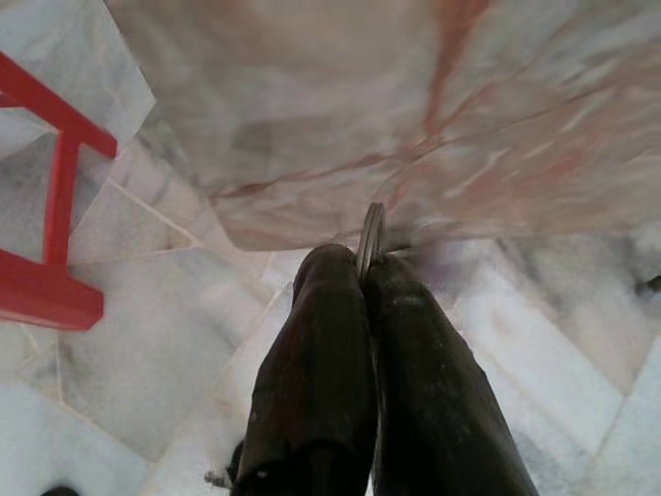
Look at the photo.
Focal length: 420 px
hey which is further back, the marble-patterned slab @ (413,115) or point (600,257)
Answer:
Point (600,257)
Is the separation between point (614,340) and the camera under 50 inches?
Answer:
Yep
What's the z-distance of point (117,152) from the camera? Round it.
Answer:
About 29 inches
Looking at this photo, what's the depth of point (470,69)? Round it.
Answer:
About 8 inches
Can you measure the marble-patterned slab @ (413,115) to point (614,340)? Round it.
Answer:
About 27 inches
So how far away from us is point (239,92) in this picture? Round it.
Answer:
About 8 inches
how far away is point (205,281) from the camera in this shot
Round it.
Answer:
About 27 inches
